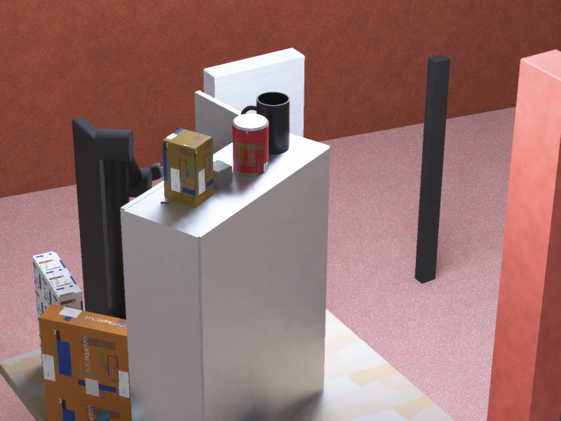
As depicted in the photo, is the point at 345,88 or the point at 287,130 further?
the point at 345,88

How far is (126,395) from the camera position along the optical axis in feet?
10.421

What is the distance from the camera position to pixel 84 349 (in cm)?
315.5

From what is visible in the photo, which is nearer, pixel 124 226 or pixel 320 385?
pixel 124 226

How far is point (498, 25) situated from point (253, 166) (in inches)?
148.88

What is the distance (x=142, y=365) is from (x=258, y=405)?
29.3 centimetres

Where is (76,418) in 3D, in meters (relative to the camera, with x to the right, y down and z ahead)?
(-0.451, 0.461, 3.259)

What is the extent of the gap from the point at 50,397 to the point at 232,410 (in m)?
0.445

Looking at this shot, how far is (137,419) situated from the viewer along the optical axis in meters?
3.114

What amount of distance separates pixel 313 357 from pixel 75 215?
272.4 centimetres

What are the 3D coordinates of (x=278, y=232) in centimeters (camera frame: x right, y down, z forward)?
(-0.4, 4.6, 303.1)

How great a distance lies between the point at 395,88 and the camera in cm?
649.1

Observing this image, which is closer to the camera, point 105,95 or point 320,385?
point 320,385

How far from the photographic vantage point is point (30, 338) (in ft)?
16.832

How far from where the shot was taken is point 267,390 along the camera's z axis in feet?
10.460

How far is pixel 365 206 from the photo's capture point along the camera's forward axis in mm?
5964

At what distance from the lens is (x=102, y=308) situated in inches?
177.08

